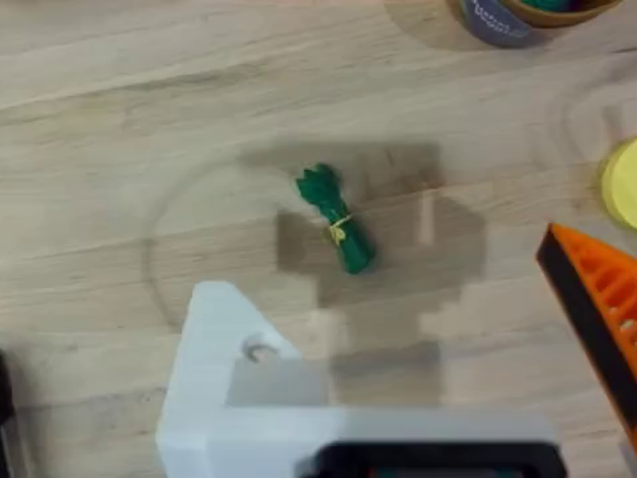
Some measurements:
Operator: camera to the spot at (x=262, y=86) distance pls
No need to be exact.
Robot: 46 centimeters
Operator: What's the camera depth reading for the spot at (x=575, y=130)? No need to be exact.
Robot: 45 centimeters
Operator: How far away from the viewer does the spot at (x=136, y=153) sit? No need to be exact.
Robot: 46 centimeters
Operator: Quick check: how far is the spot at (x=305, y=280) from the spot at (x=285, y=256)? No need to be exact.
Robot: 3 centimeters
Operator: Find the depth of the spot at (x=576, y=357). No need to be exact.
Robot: 44 centimeters
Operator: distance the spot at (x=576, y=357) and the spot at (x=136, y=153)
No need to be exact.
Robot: 45 centimeters
